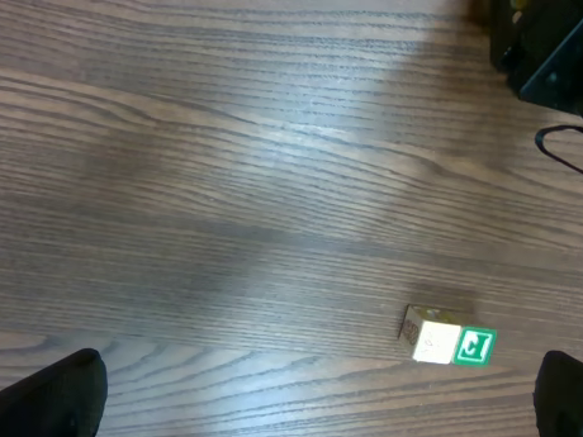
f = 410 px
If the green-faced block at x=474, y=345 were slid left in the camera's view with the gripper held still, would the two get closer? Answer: Yes.
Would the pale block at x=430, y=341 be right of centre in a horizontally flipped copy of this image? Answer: No.
